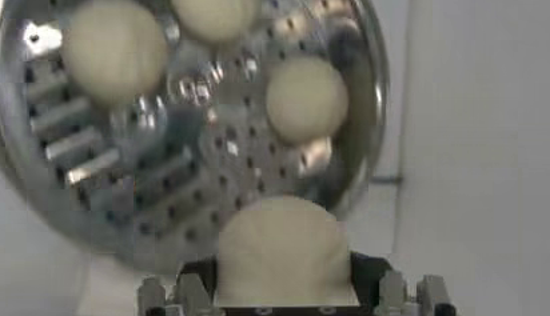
Question: Is the spot at pixel (547, 298) out past 20 centimetres from the camera? (yes/no)
Answer: yes

Question: Please estimate how far the spot at pixel (526, 139) lies from the spot at pixel (286, 162). Measure in cm.
Answer: 26.8

Question: Camera distance of the spot at pixel (84, 212), in cm?
Answer: 31.5

Question: depth from camera for the spot at pixel (290, 135)
Measure in cm.
Answer: 38.0

Question: Relative to the spot at pixel (310, 83), how far back does the spot at pixel (526, 139) sit, in cm?
Answer: 9.7

Question: If I'm looking through this camera, how far away is the spot at pixel (286, 162), in cm?
Answer: 38.9

Question: What's the z-distance of the spot at pixel (355, 50) from the camera, in cm?
Answer: 37.4

